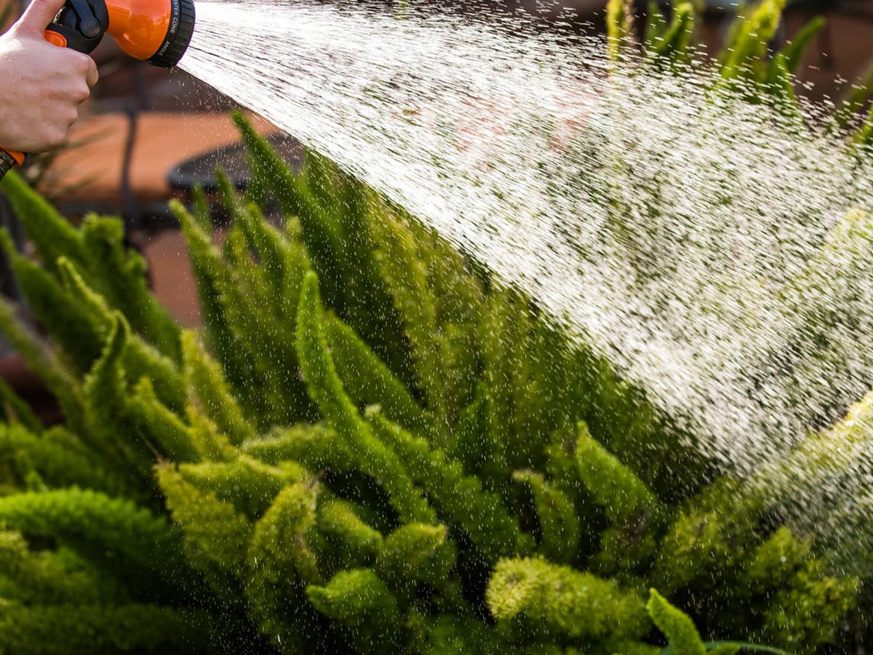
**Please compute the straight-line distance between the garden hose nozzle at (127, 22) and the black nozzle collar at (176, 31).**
0.04 meters.

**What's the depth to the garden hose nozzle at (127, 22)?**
1.26 meters.

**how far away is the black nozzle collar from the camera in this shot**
1.28 meters.

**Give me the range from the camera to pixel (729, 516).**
1.24 meters.

